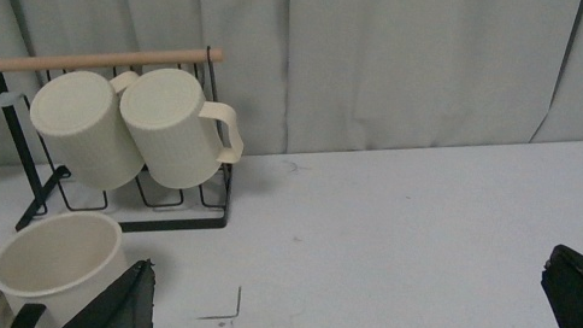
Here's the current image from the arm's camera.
**Question:** Can you estimate how far the cup near (168, 116) is from the rack near (163, 212)?
(1) 15.5 centimeters
(2) 10.4 centimeters
(3) 7.0 centimeters
**Answer:** 1

**Question:** Before the grasp: does the cup near (168, 116) fit within a 4 centimeters grip aperture?
(1) No
(2) Yes
**Answer:** 1

**Question:** Depth-wise, the cup near (168, 116) or the rack near (163, 212): which comes first?
(1) the cup
(2) the rack
**Answer:** 1

